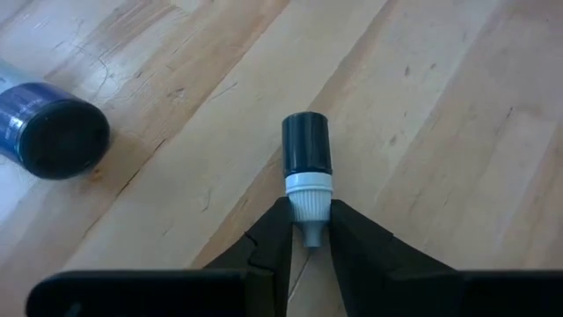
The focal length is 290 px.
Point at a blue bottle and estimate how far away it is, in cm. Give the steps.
Location: (53, 128)
Edge pixels: (22, 167), (61, 89)
Size in the image = √((61 - 22)² + (167 - 89)²) = 87 px
Real size ≈ 3.3 cm
Depth = focal length · real size / size in the image = 290 · 3.3 / 87 = 11.0 cm
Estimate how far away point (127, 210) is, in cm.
12.0
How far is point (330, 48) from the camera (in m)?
0.137
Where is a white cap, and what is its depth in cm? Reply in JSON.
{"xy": [310, 203], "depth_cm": 9.9}
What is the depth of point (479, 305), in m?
0.036
